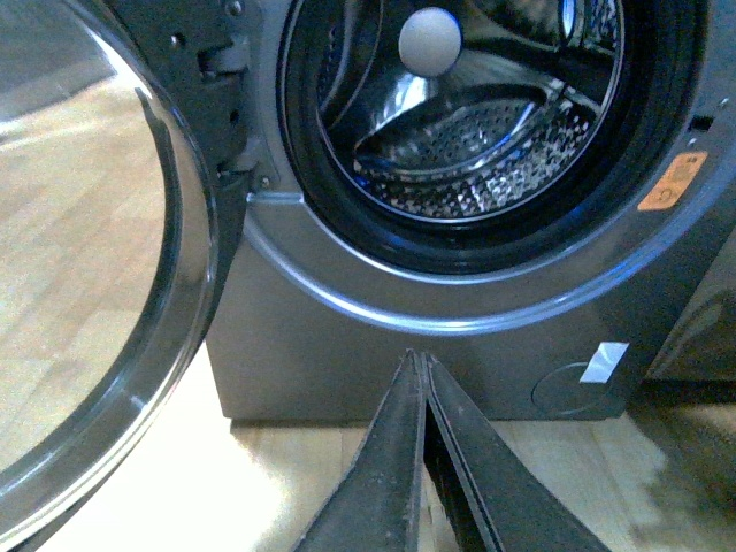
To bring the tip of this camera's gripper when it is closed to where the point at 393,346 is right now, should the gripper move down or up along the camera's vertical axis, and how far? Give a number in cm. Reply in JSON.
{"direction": "down", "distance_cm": 6.1}

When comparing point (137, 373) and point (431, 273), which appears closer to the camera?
point (137, 373)

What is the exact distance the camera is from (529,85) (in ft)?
2.672

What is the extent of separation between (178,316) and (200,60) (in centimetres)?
19.0

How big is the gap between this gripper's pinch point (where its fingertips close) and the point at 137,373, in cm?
28.9

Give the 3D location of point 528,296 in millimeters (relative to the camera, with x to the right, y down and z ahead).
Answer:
(187, 16, 535)

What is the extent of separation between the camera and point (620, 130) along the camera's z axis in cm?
45.4

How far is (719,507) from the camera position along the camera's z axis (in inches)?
23.67

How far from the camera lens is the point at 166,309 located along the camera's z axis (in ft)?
1.137

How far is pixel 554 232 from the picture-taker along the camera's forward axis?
0.504m

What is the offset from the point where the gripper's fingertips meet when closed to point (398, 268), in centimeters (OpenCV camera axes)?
(2.4, -3.4, 41.4)

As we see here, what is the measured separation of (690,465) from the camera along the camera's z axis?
0.647 meters

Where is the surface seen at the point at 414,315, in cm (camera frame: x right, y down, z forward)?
(5.6, 4.0, 54.8)

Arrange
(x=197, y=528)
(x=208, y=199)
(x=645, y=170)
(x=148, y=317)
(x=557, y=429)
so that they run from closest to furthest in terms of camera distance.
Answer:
(x=208, y=199)
(x=148, y=317)
(x=645, y=170)
(x=197, y=528)
(x=557, y=429)

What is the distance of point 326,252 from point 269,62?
19.3cm

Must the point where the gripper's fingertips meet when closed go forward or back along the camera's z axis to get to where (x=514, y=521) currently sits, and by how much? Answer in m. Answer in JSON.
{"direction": "back", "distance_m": 0.043}

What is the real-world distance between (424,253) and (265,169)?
19.7cm

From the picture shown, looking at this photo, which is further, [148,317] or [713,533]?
[713,533]

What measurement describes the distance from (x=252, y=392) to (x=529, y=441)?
0.404 metres

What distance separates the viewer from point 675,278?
0.518 metres

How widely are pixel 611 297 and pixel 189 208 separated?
46.7cm

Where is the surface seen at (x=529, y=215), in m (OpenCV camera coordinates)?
(0.190, -0.078, 0.537)

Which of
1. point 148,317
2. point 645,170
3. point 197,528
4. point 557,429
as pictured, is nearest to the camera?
point 148,317

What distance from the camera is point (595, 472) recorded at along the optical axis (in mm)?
632

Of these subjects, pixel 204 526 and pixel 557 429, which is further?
pixel 557 429

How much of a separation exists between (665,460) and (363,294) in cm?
50.9

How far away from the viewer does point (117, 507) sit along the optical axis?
0.578 meters
